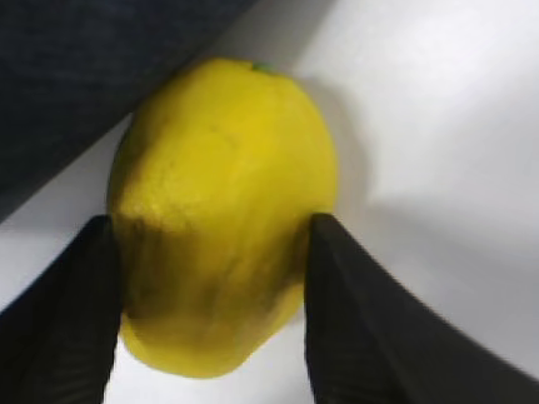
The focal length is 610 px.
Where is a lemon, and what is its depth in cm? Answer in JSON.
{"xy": [225, 165], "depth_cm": 11.7}
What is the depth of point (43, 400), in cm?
6.8
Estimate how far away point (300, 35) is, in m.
0.145
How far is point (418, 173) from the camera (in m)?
0.136
